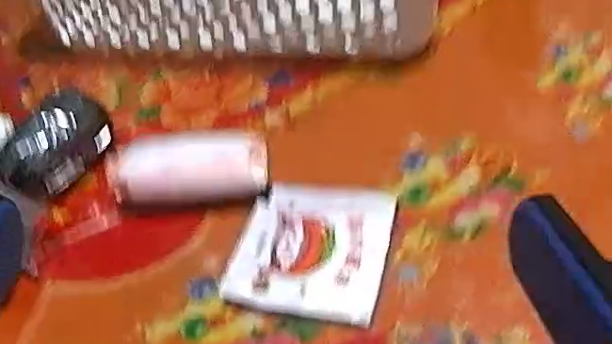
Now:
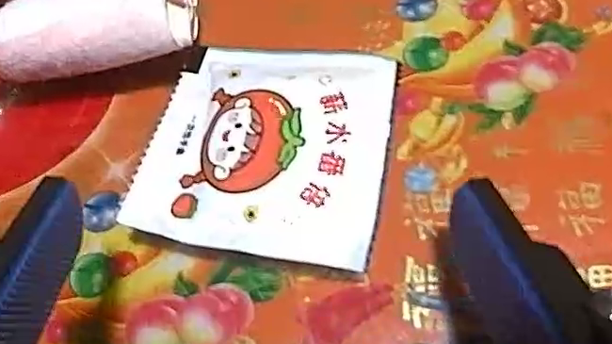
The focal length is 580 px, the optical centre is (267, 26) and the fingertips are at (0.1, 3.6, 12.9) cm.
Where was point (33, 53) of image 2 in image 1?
[155, 185]
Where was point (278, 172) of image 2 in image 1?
[320, 265]
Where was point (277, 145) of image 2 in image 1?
[320, 249]
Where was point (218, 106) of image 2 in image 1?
[282, 224]
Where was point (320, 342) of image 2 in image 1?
out of view
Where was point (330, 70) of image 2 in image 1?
[353, 203]
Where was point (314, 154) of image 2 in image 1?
[342, 255]
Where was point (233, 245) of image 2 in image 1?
[290, 309]
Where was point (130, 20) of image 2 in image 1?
[226, 168]
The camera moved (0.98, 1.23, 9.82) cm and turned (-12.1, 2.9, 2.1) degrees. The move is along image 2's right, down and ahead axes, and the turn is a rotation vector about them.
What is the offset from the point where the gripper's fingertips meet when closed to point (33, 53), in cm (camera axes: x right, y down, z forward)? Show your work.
Match in image 1: (155, 185)
Lens distortion: too large to triangulate
Depth ≈ 17.8 cm
Right of the camera ≈ -7.7 cm
Down from the camera ≈ 0.9 cm
Offset = (right, down, depth) − fingertips = (-7.7, 0.9, 17.8) − (0.1, 3.6, 12.9) = (-7.8, -2.7, 4.9) cm
Would closing now pinch that exact spot? no
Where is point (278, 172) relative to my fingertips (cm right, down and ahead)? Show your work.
Match in image 1: (320, 265)
Lens distortion: too large to triangulate
Depth ≈ 14.7 cm
Right of the camera = (x − centre x) × depth ÷ focal length = (278 − 267) × 14.7 ÷ 580 = 0.3 cm
Down from the camera = (y − centre y) × depth ÷ focal length = (172 − 26) × 14.7 ÷ 580 = 3.7 cm
Offset = (right, down, depth) − fingertips = (0.3, 3.7, 14.7) − (0.1, 3.6, 12.9) = (0.2, 0.1, 1.8) cm
Would closing now pinch that exact spot? no
